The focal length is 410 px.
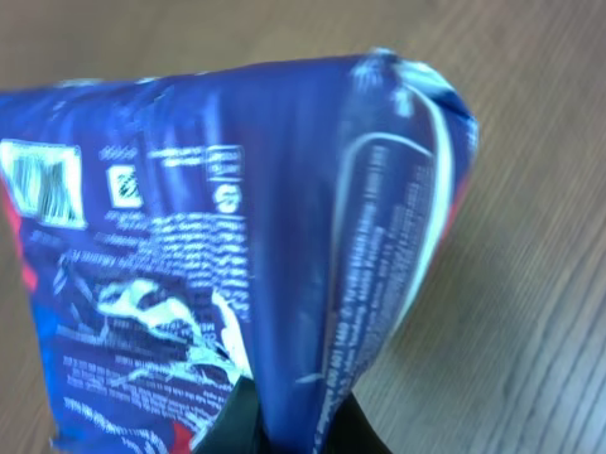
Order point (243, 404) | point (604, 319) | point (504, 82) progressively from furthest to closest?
point (504, 82), point (604, 319), point (243, 404)

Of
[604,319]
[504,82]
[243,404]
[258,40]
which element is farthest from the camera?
[258,40]

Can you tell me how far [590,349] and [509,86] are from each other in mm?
194

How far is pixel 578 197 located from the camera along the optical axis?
292 mm

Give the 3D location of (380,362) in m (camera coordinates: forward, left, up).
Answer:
(0.297, -0.056, -0.098)

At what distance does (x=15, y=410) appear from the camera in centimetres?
32.8

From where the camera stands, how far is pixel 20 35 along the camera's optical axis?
1.192ft

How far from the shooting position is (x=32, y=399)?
32.7cm

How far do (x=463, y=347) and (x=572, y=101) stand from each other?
0.637 feet

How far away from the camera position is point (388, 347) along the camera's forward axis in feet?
0.977

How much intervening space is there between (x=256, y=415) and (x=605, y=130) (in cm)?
33.4

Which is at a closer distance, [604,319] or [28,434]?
[604,319]

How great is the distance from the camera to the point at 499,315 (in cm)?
29.0

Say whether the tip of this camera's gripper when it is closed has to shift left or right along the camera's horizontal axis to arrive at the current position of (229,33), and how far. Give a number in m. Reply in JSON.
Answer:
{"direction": "left", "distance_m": 0.059}

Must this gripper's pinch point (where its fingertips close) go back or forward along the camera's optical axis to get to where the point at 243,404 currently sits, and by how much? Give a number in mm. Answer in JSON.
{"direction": "back", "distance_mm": 27}

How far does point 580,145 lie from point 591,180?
0.026 meters

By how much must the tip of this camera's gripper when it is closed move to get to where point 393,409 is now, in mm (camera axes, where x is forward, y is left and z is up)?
(198, -67, -96)

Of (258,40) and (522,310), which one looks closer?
(522,310)

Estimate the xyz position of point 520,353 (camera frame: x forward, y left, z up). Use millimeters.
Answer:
(286, -150, -88)

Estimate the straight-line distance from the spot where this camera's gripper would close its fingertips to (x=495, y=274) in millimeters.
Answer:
242

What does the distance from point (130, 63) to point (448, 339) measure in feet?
1.115

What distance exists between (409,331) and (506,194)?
121 mm

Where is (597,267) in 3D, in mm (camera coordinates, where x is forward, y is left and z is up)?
(286, -203, -28)

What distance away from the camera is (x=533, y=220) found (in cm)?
29.4

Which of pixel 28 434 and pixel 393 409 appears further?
pixel 28 434

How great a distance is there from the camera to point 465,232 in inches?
11.77

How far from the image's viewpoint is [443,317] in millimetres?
295
